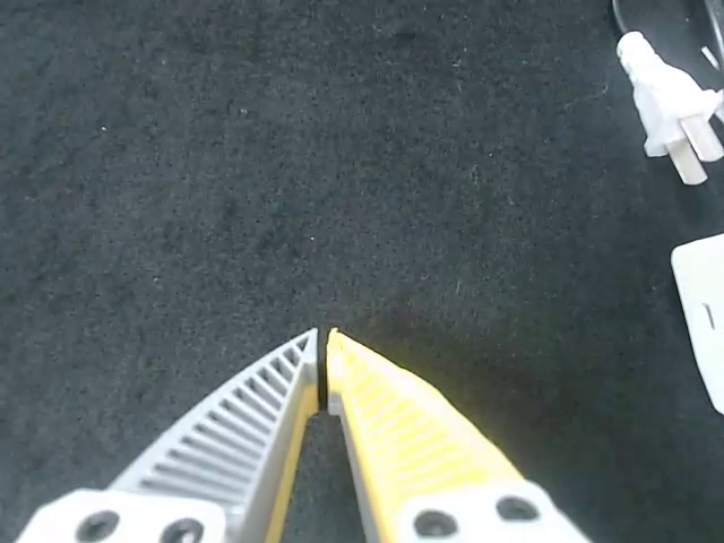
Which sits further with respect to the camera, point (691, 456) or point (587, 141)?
point (587, 141)

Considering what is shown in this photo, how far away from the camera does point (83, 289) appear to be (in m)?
0.15

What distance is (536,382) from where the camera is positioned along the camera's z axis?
0.478 feet

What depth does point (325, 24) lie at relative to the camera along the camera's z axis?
6.79 inches

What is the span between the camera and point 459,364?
0.481ft

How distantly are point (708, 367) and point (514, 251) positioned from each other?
0.06 m

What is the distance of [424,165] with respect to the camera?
161mm

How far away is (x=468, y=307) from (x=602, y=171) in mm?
61

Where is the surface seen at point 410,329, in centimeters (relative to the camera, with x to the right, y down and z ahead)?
(1.7, 1.9, 14.9)

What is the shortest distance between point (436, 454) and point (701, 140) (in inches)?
4.73

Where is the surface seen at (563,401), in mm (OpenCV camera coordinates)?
(60, 38, 145)

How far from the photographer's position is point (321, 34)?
0.17 m

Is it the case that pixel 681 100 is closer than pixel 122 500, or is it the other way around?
pixel 122 500

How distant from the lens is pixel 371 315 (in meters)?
0.15

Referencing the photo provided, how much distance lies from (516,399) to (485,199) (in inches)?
2.34

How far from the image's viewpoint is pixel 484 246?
0.507 feet

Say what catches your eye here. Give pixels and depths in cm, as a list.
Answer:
- plug [669,108]: 14.6 cm
